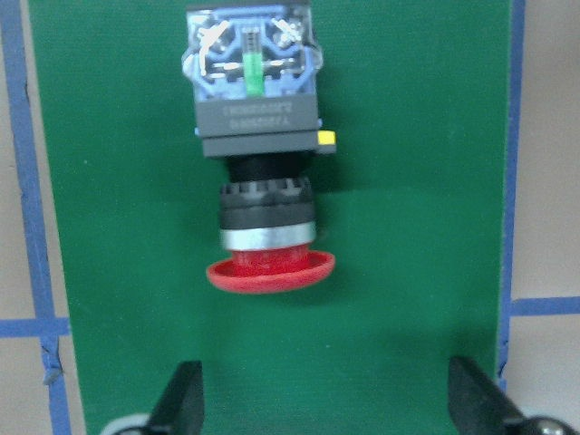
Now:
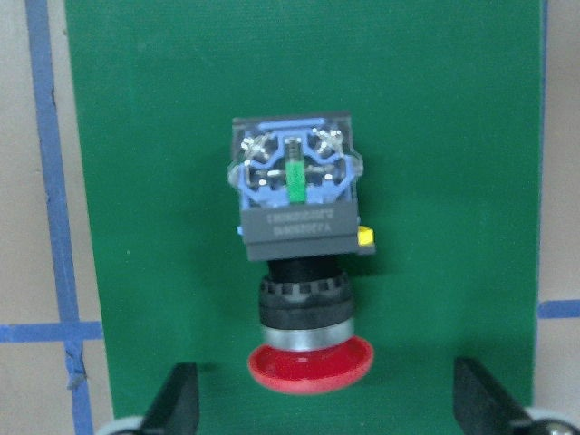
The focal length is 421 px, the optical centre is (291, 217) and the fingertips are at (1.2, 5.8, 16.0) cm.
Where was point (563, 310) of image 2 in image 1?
[533, 308]
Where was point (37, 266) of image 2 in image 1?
[12, 265]
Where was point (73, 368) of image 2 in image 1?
[50, 363]
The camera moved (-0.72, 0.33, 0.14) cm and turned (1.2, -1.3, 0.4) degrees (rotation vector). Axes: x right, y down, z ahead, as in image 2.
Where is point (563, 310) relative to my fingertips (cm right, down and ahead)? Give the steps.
Same point in image 1: (533, 308)
Lens distortion: small
Corrected for the turn = (533, 308) rotated by (-1.2, 1.3, -0.4) degrees = (548, 317)
Parallax in x = 548 - 563 = -15 px
Pixels from centre = 548 - 291 = 257 px
Depth = (focal length · move right - pixels from centre · move ahead) / parallax = (421 · (-0.72) - 257 · 0.14) / (-15) = (-303.12 - 35.98) / (-15) = -339.1 / (-15) = 22.6 cm
Right of the camera = (x - centre x) · depth / focal length = (563 - 291) · 22.6 / 421 = 14.6 cm
Down from the camera = (y - centre y) · depth / focal length = (310 - 217) · 22.6 / 421 = 5.0 cm
From the fingertips = (right, down, depth) - fingertips = (14.6, 5.0, 22.6) - (1.2, 5.8, 16.0) = (13.4, -0.8, 6.6) cm
If I closed now, would that point be between the fingertips? no
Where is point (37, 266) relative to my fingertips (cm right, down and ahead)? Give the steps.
Same point in image 1: (12, 265)
Lens distortion: small
Corrected for the turn = (12, 265) rotated by (-1.2, 1.3, -0.4) degrees = (25, 275)
Parallax in x = 25 - 37 = -12 px
Pixels from centre = 25 - 291 = -266 px
Depth = (focal length · move right - pixels from centre · move ahead) / parallax = (421 · (-0.72) - (-266) · 0.14) / (-12) = (-303.12 - (-37.24)) / (-12) = -265.88 / (-12) = 22.2 cm
Right of the camera = (x - centre x) · depth / focal length = (37 - 291) · 22.2 / 421 = -13.4 cm
Down from the camera = (y - centre y) · depth / focal length = (266 - 217) · 22.2 / 421 = 2.6 cm
From the fingertips = (right, down, depth) - fingertips = (-13.4, 2.6, 22.2) - (1.2, 5.8, 16.0) = (-14.6, -3.2, 6.2) cm
If I closed now, would that point be between the fingertips? no
